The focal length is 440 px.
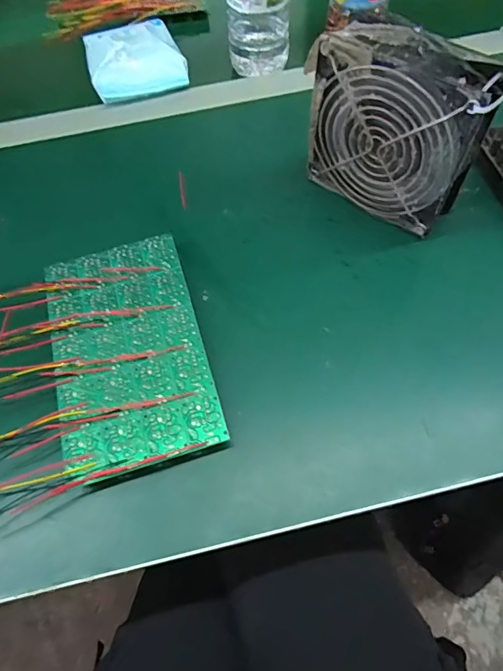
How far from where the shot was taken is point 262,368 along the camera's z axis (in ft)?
1.307

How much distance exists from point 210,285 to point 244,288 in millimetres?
29

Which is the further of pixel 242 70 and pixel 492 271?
pixel 242 70

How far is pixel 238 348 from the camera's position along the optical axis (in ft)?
1.250

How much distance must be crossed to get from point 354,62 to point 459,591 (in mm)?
916

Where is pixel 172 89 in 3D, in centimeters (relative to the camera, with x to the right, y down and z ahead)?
(-8.2, -25.5, 45.6)

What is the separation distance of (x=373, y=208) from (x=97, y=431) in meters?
0.274

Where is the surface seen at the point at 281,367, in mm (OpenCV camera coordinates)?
(27, 29, 401)

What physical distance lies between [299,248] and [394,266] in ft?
0.262

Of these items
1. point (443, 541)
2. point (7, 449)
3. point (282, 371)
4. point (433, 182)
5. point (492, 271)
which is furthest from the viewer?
point (443, 541)

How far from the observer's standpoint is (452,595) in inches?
34.35

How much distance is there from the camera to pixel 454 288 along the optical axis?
14.19 inches

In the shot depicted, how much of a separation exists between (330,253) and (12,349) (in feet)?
0.841

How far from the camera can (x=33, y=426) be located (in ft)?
0.933

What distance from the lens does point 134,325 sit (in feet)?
1.036

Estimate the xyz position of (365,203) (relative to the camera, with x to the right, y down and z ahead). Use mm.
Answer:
(96, -110, 369)

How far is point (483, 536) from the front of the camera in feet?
2.656

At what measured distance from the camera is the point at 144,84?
1.492 feet

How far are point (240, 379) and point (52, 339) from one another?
0.161 metres

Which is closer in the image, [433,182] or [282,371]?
[433,182]

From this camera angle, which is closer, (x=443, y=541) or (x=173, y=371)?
(x=173, y=371)

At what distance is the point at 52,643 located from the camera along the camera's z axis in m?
0.880

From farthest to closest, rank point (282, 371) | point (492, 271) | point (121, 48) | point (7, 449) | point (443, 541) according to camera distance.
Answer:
1. point (443, 541)
2. point (121, 48)
3. point (282, 371)
4. point (492, 271)
5. point (7, 449)
